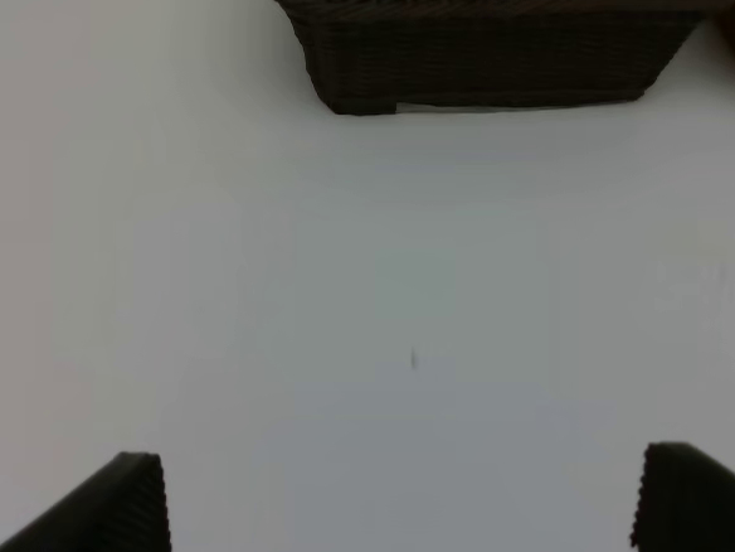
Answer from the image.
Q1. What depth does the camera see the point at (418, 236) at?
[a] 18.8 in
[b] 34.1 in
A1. a

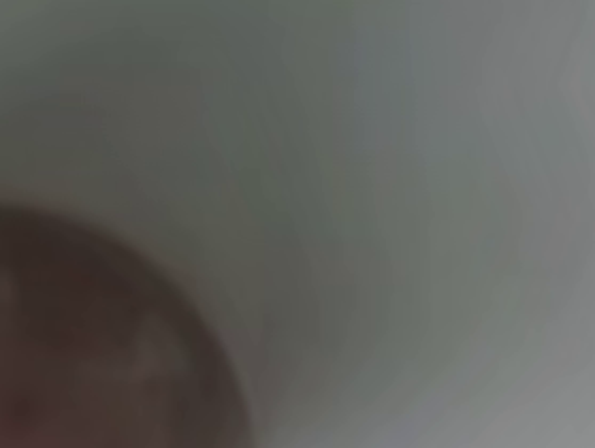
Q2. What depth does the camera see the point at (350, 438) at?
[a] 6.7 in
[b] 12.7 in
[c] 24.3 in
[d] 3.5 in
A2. a

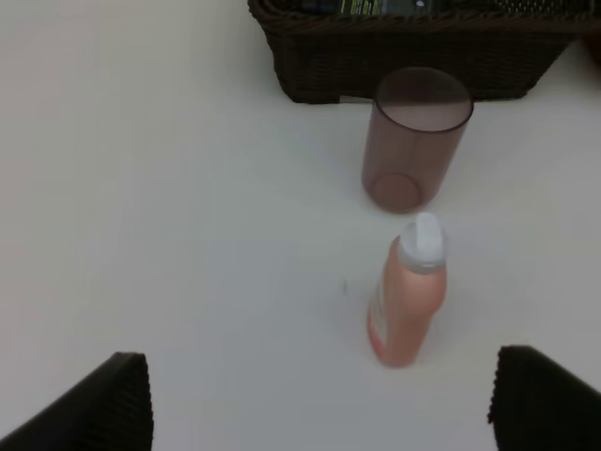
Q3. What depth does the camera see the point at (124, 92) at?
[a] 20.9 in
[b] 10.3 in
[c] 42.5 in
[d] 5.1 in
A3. a

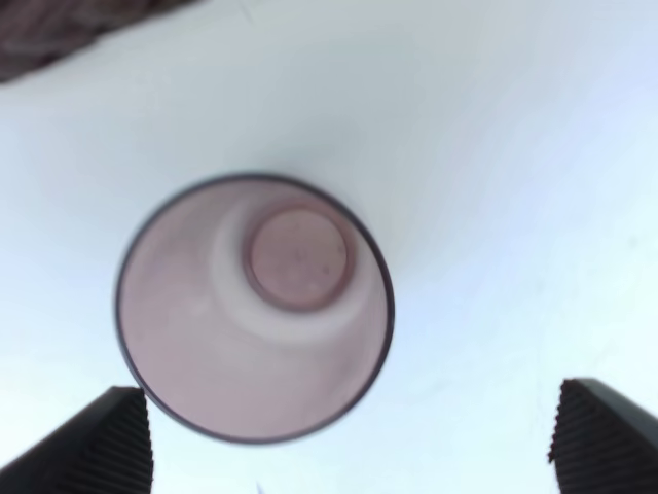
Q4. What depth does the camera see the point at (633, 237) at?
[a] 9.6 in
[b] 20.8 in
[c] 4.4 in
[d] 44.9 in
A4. a

